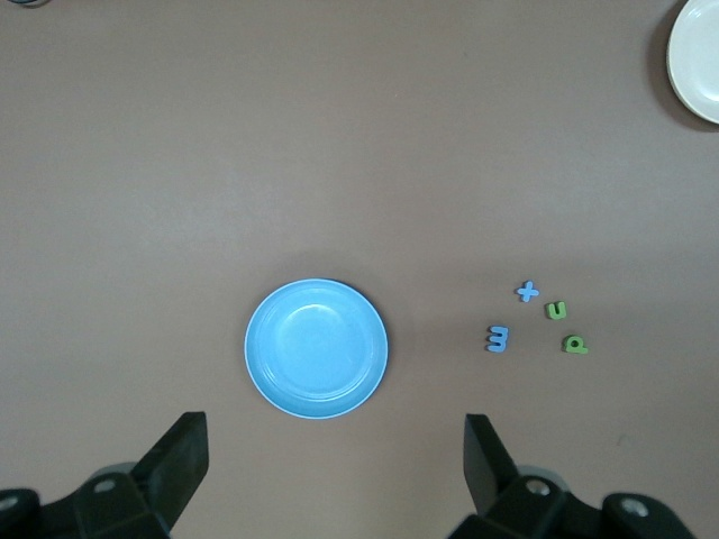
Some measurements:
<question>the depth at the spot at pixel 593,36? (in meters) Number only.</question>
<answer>0.60</answer>
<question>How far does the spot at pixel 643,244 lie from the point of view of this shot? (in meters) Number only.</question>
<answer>0.62</answer>
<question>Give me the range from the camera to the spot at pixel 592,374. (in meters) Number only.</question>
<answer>0.63</answer>
